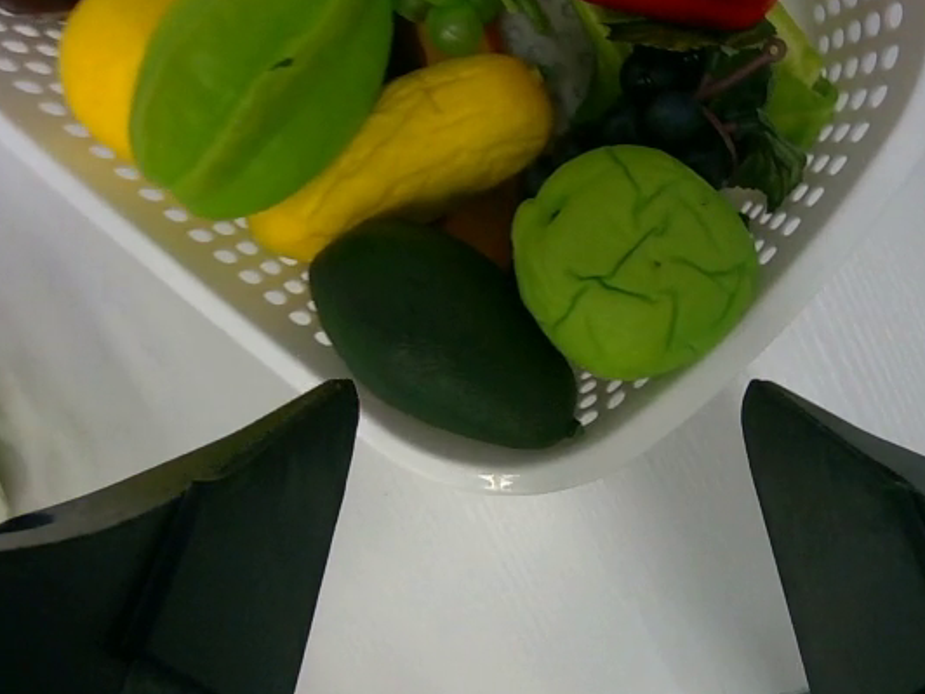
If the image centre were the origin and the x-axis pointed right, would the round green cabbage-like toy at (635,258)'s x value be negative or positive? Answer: positive
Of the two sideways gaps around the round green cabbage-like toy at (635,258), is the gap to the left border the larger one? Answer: yes
